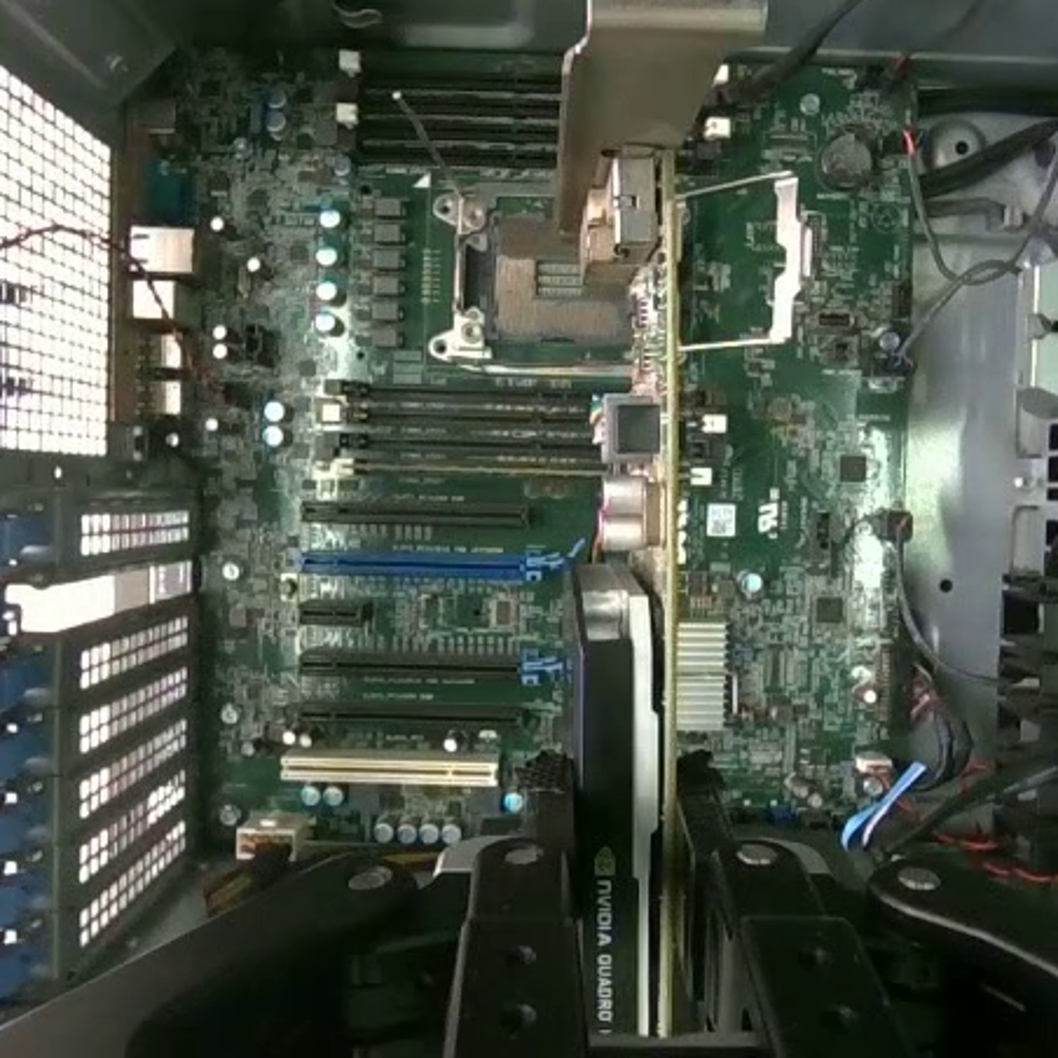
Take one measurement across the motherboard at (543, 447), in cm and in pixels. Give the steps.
Real span ≈ 29.3 cm
Opposite edges: (183, 454), (901, 442)
Span in the image = √((901 - 183)² + (454 - 442)²) = 718 px
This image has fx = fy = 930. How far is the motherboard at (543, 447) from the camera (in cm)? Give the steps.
Depth = focal length · real span / span in the image = 930 · 29.3 / 718 = 38.0 cm
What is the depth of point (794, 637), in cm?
37.8
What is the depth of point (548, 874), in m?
0.104
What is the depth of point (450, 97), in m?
0.368
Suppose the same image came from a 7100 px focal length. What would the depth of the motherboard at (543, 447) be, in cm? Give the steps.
Depth = focal length · real span / span in the image = 7100 · 29.3 / 718 = 289.7 cm
